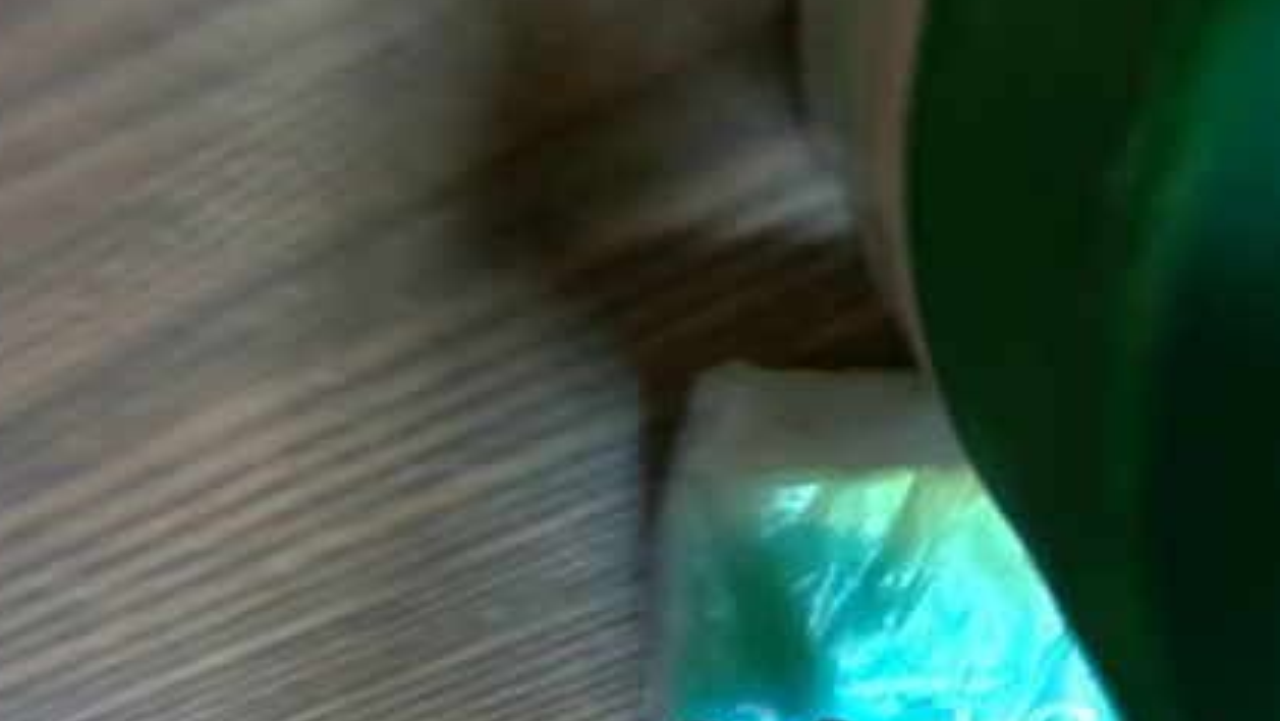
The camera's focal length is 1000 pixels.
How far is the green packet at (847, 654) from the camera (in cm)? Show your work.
Physical size ~ 4.3 cm
Edge pixels: (663, 661), (1075, 647)
Size in the image = sqrt((1075 - 663)**2 + (661 - 647)**2) = 412 px
Distance from the camera = focal length * physical size / size in the image = 1000 * 4.3 / 412 = 10.4 cm
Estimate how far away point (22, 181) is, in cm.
10.4
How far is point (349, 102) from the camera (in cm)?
10.1
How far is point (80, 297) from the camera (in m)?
0.110
